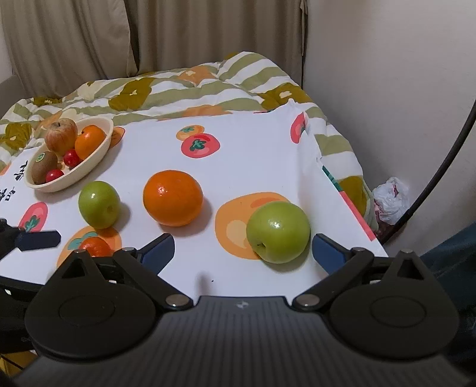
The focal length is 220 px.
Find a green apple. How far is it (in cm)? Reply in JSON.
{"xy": [278, 231], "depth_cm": 16.8}
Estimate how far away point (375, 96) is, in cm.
64.3
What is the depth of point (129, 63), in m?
1.021
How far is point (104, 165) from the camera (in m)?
0.299
